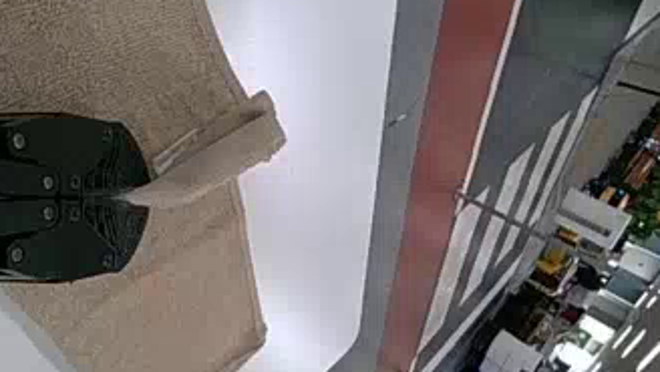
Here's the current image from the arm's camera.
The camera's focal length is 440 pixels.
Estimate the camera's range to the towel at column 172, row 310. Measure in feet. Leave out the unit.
1.2
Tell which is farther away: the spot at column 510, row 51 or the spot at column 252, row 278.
spot at column 510, row 51
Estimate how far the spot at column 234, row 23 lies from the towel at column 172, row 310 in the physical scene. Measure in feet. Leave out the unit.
0.8
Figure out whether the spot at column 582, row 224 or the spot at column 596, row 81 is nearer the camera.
spot at column 596, row 81
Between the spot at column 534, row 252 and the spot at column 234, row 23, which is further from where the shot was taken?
spot at column 534, row 252
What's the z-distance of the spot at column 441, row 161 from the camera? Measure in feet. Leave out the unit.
9.6
